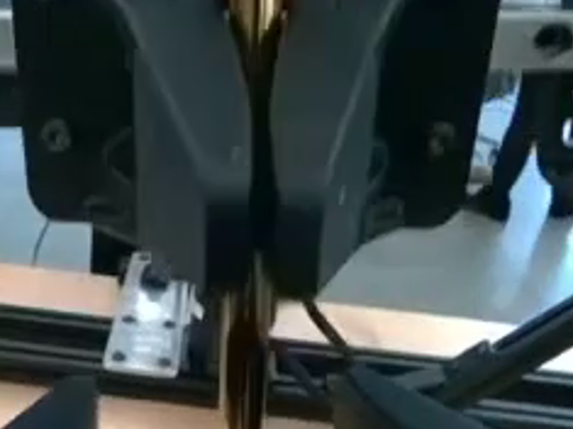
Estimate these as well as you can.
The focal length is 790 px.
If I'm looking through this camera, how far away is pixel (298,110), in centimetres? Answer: Maybe 7.8 centimetres.
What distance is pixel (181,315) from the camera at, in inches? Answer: Approximately 22.7 inches.
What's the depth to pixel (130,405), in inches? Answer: I'd estimate 19.8 inches.
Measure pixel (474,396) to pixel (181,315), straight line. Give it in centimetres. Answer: Just about 20.5 centimetres.
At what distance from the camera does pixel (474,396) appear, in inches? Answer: Pixel (474,396) sits about 20.9 inches away.
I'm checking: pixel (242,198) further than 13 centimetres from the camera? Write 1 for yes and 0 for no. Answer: 0
